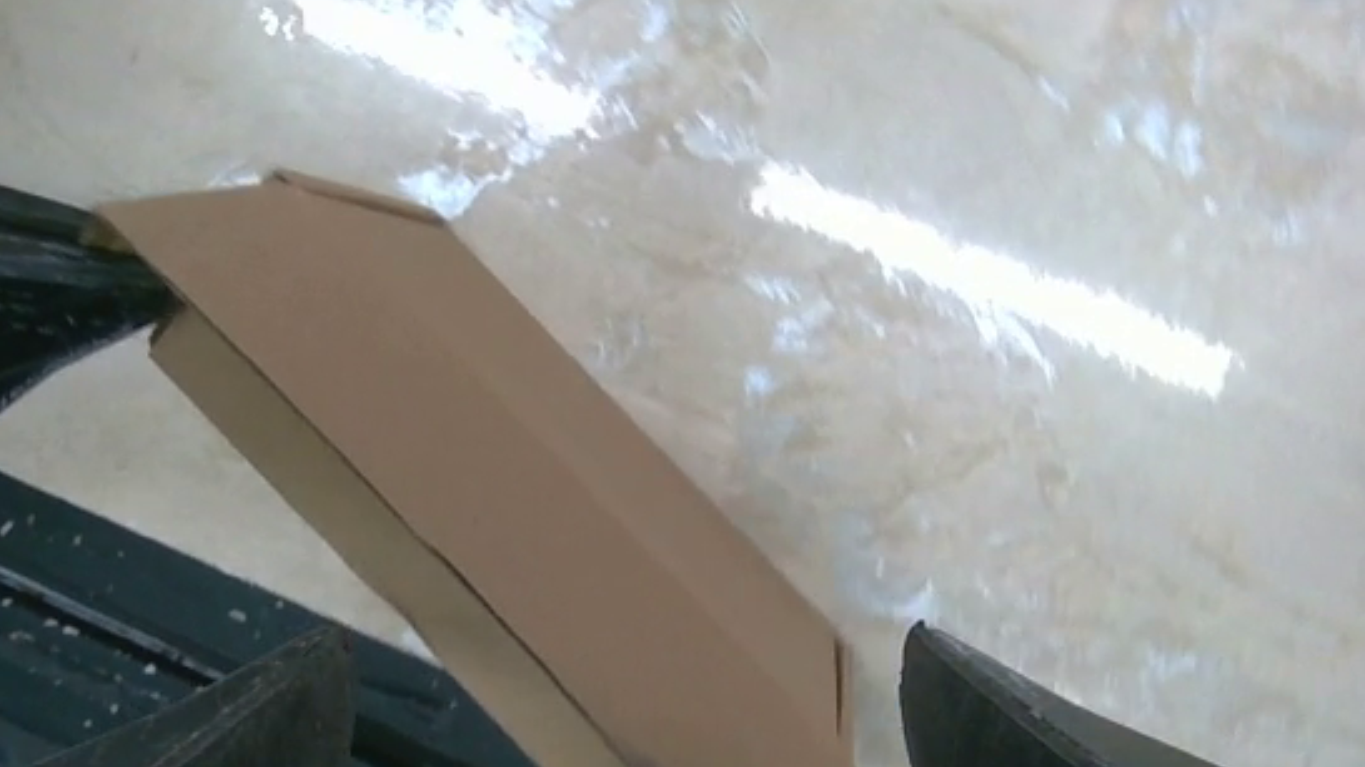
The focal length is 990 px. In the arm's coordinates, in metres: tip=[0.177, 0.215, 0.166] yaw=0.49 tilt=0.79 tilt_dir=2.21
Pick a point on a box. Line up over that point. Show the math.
Box: pixel (599, 605)
Going straight down, the gripper lands at: (672, 588)
Offset right in the picture ~ -0.012 m
Offset up in the picture ~ -0.001 m
Picture right, in the arm's axes = (cos(yaw), sin(yaw)) = (cos(0.49), sin(0.49)) = (0.882, 0.471)
Picture up, in the arm's axes = (-sin(yaw), cos(yaw)) = (-0.471, 0.882)
Move = offset right * picture right + offset up * picture up = -0.012 * (0.882, 0.471) + (-0.001) * (-0.471, 0.882) = (-0.010, -0.007) m
Goal = tip + move = (0.177, 0.215) + (-0.010, -0.007) = (0.167, 0.208) m
Length of the move = sqrt((-0.010)**2 + (-0.007)**2) = 0.012 m
Lined up before moving (within 0.02 m)? 0.012 < 0.02, so yes
